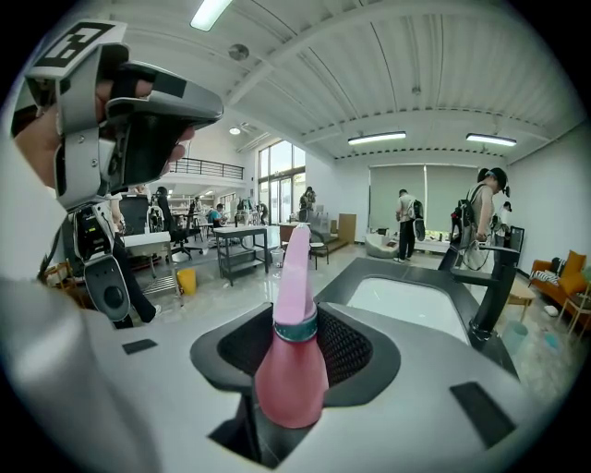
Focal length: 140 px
range to point column 306, row 150: 3.3 metres.
camera-to-point column 247, row 275 distance: 2.2 metres.
farther of point column 354, row 141 and point column 326, row 165: Point column 326, row 165.
dist point column 326, row 165 to point column 345, row 213: 1.9 metres.
